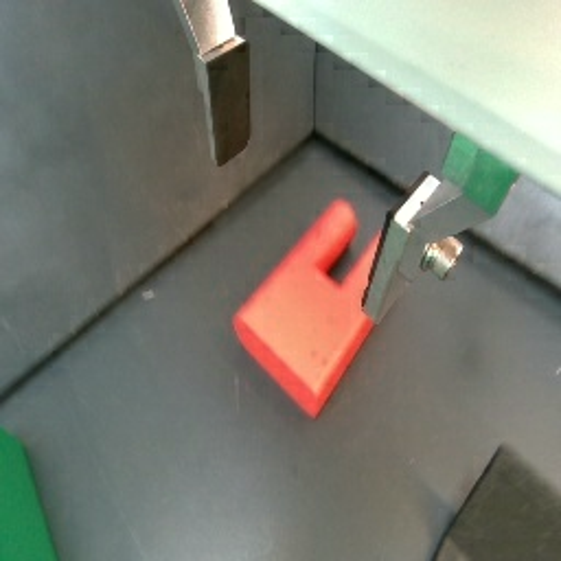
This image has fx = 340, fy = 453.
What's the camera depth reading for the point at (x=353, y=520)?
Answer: Approximately 165 millimeters.
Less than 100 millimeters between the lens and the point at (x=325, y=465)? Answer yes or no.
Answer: No.
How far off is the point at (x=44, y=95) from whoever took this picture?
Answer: The point at (x=44, y=95) sits about 205 millimeters away.
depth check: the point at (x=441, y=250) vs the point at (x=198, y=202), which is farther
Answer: The point at (x=198, y=202).
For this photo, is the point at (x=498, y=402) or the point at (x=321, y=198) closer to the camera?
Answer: The point at (x=498, y=402), I think.
